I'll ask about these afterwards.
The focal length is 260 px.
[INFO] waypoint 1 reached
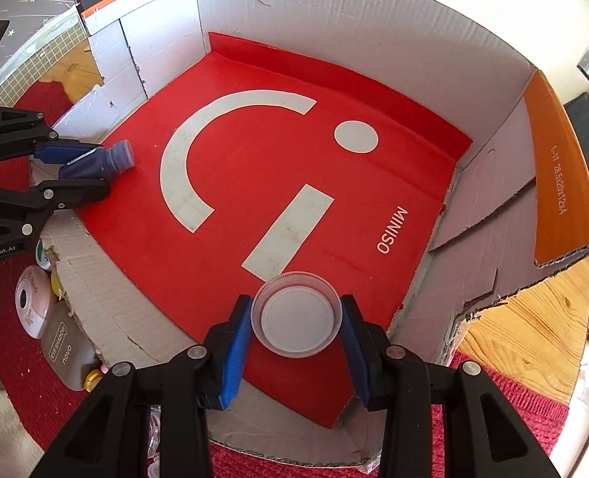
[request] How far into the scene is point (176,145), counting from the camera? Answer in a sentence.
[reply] From the viewpoint of this photo, point (176,145) is 16.8 centimetres away.
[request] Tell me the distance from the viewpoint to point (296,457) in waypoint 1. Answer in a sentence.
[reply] Point (296,457) in waypoint 1 appears at a camera distance of 6.6 centimetres.
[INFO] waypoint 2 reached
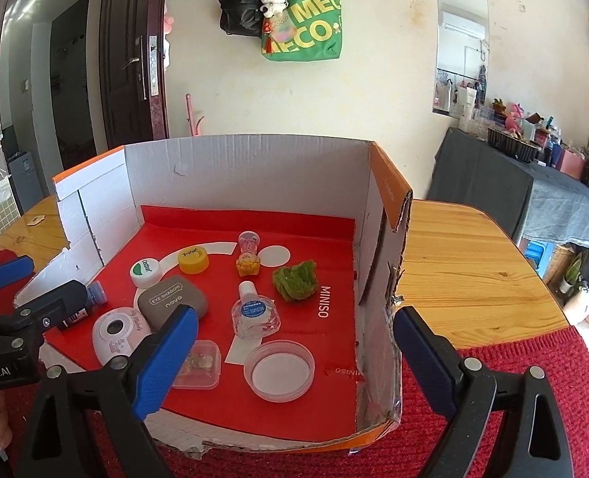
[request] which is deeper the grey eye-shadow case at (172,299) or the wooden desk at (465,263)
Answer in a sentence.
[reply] From the camera's viewpoint, the farther of the grey eye-shadow case at (172,299) and the wooden desk at (465,263) is the wooden desk.
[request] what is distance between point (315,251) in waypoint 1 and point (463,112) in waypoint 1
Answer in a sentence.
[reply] Going straight from point (315,251) in waypoint 1 to point (463,112) in waypoint 1 covers 14.0 centimetres.
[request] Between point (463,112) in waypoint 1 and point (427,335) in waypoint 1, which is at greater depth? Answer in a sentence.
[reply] Ranking point (463,112) in waypoint 1 and point (427,335) in waypoint 1 by depth, the farther comes out as point (463,112) in waypoint 1.
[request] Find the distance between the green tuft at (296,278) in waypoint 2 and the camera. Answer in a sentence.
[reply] The green tuft at (296,278) in waypoint 2 is at a depth of 19.0 centimetres.
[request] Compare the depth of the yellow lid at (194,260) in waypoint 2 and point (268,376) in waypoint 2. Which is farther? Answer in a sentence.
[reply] Measured from the camera, the farther of the yellow lid at (194,260) in waypoint 2 and point (268,376) in waypoint 2 is the yellow lid at (194,260) in waypoint 2.
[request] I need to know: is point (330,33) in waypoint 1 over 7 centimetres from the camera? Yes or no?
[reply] yes
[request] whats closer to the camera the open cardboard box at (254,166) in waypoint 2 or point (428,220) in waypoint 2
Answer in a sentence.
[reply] Of the open cardboard box at (254,166) in waypoint 2 and point (428,220) in waypoint 2, the camera is closer to the open cardboard box at (254,166) in waypoint 2.
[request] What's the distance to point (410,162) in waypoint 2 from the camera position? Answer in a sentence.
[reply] The distance between the camera and point (410,162) in waypoint 2 comes out to 115.6 centimetres.
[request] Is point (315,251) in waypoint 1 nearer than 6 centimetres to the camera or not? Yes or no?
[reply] no
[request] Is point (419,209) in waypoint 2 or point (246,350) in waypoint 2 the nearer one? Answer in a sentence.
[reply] Between point (246,350) in waypoint 2 and point (419,209) in waypoint 2, the nearer to the camera turns out to be point (246,350) in waypoint 2.
